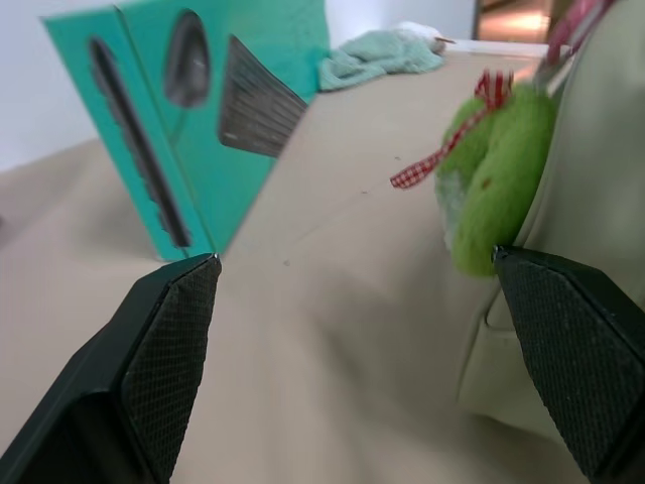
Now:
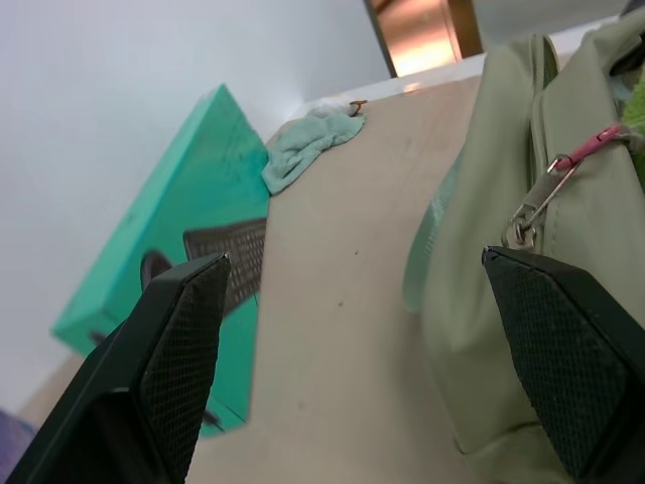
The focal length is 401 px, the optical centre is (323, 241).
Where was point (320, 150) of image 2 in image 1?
[386, 71]
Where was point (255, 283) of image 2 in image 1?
[276, 148]
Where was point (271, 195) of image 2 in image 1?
[320, 90]
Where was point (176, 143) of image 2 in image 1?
out of view
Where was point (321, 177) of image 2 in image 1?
[379, 92]
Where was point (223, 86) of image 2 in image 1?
out of view
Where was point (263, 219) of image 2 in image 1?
[304, 104]
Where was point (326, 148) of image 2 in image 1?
[392, 71]
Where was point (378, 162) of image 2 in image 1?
[447, 96]
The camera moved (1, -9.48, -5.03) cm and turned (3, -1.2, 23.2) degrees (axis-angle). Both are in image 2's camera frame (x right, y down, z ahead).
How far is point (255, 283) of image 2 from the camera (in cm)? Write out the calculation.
Same point in image 1: (276, 148)
Lens distortion: small
Corrected for the turn = (276, 148) rotated by (-3, 1.2, -23.2) degrees = (256, 194)
Parallax in y = 194 - 283 = -89 px
Pixels from centre = 194 - 241 = -47 px
Depth = (focal length * move down - pixels from centre * move ahead) / parallax = (401 * (-9.48) - (-47) * (-5.03)) / (-89) = (-3801.48 - 236.41) / (-89) = -4037.89 / (-89) = 45.4 cm
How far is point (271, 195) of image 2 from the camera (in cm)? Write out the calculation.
Same point in image 1: (320, 90)
Lens distortion: small
Corrected for the turn = (320, 90) rotated by (-3, 1.2, -23.2) degrees = (274, 125)
Parallax in y = 125 - 195 = -70 px
Pixels from centre = 125 - 241 = -116 px
Depth = (focal length * move down - pixels from centre * move ahead) / parallax = (401 * (-9.48) - (-116) * (-5.03)) / (-70) = (-3801.48 - 583.48) / (-70) = -4384.96 / (-70) = 62.6 cm
